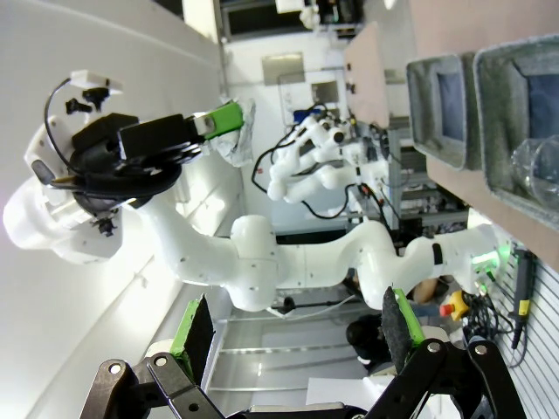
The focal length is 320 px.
The z-distance from the camera to the surface at (259, 392) is 11.1 feet.
The nearer to the camera, of the surface at (262, 387) and the surface at (405, 36), is the surface at (405, 36).
In this photo, of the surface at (54, 106) and the surface at (300, 45), the one closer to the camera is the surface at (54, 106).
distance from the surface at (300, 45) to the surface at (54, 106) is roughly 15.8 feet
In this image, the depth of the surface at (265, 141) is roughly 18.9 feet.
Taking depth into account, the surface at (259, 392) and the surface at (262, 387) are 0.3 feet apart.
In this image, the depth of the surface at (512, 100) is roughly 1.2 feet.
